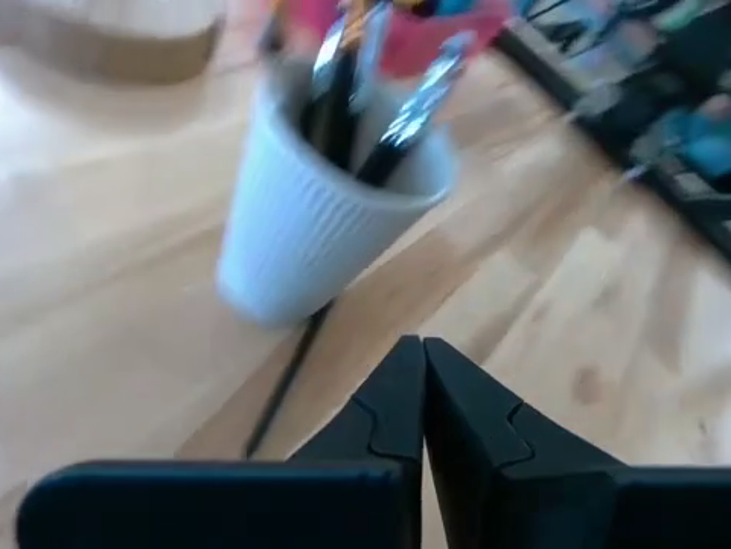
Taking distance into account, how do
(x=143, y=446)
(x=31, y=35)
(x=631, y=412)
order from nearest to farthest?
1. (x=143, y=446)
2. (x=31, y=35)
3. (x=631, y=412)

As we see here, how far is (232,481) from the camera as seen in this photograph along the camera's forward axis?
0.035m

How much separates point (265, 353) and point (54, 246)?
10.6 centimetres

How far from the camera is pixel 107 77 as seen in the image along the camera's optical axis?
0.292 meters

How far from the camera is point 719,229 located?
618 millimetres

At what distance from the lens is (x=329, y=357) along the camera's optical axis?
0.845 ft

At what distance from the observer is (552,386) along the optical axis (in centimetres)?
32.7

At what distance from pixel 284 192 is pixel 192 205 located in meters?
0.110

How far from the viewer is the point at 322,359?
255 mm

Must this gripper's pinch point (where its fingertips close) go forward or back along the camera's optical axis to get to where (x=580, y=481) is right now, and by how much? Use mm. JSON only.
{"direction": "back", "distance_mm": 72}

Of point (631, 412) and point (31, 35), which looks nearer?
point (31, 35)

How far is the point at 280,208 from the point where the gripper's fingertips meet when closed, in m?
0.100

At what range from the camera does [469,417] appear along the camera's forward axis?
68 millimetres

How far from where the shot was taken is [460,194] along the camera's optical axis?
1.347 ft

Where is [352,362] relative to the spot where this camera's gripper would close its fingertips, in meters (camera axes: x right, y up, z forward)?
(-0.018, -0.027, 0.153)

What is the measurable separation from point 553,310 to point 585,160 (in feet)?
0.965

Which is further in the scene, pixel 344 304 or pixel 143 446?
pixel 344 304

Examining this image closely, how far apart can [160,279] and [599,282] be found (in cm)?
36.8

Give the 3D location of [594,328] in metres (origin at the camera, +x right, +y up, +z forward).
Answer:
(0.184, -0.044, 0.392)

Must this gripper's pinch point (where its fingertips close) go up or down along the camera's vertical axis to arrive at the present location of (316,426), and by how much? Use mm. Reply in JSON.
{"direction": "down", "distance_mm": 51}

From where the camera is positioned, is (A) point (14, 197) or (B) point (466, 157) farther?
(B) point (466, 157)

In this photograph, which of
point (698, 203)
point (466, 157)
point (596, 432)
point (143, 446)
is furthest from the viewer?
point (698, 203)

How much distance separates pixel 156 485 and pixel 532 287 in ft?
1.234

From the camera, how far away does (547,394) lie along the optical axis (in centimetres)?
32.1

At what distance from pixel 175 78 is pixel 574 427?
344 millimetres

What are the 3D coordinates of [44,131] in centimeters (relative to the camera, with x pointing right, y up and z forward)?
(-16.4, 7.3, 25.3)

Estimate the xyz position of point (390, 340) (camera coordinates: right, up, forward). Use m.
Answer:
(0.014, -0.038, 0.283)
